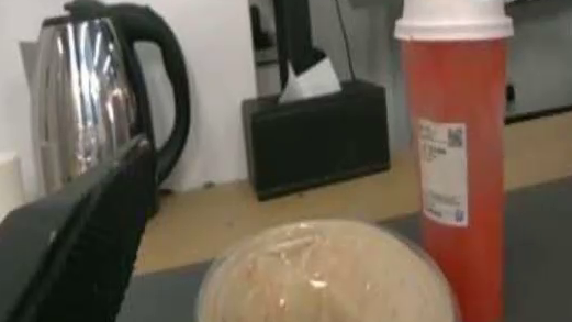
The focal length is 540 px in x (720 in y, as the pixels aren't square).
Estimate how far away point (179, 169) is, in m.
0.839
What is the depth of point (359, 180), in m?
0.774
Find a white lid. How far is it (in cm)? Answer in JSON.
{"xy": [434, 17], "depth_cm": 36.8}
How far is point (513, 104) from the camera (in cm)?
319.4
